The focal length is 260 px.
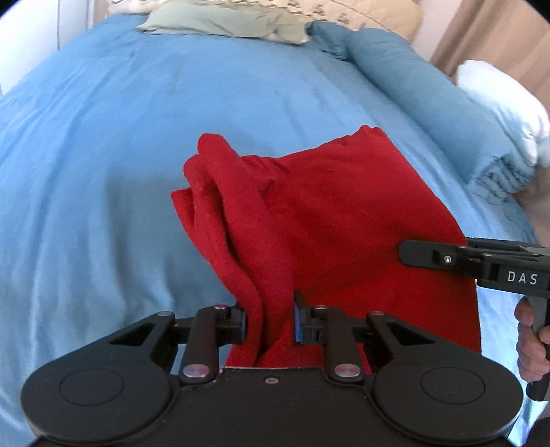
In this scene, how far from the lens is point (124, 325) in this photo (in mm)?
173

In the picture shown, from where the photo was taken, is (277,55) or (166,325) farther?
(277,55)

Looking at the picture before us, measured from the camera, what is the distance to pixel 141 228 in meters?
0.227

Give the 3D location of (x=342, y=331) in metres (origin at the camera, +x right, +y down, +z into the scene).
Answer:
(0.024, 0.033, 0.081)

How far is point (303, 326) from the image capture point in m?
0.100

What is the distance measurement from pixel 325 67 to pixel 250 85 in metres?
0.408

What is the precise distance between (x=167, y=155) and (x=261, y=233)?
0.719ft

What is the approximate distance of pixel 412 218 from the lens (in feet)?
0.597

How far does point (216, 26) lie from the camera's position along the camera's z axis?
691mm

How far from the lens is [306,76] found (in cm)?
59.6

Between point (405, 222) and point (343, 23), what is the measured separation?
144.3 cm

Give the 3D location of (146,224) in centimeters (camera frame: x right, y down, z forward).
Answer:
(-12.6, -1.3, 23.1)

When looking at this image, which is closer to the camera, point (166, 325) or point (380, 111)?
point (166, 325)

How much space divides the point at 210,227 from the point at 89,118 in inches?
13.35

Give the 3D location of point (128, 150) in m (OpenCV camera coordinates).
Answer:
(-0.187, -0.111, 0.277)

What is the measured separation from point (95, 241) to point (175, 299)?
4.00 inches

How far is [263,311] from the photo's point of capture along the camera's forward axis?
0.432 ft

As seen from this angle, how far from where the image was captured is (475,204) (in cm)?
47.0

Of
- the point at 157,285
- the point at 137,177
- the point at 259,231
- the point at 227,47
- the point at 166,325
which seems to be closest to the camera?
the point at 166,325

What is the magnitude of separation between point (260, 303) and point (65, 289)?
0.601 ft

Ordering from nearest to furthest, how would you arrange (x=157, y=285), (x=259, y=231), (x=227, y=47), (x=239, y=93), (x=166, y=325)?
(x=166, y=325), (x=259, y=231), (x=157, y=285), (x=239, y=93), (x=227, y=47)

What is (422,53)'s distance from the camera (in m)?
1.020
